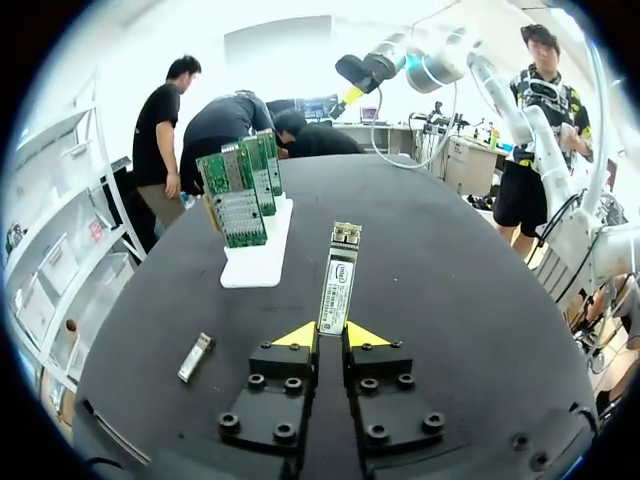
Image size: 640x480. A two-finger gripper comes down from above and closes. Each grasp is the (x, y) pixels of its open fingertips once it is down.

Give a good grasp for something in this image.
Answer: [[186, 351], [209, 367]]

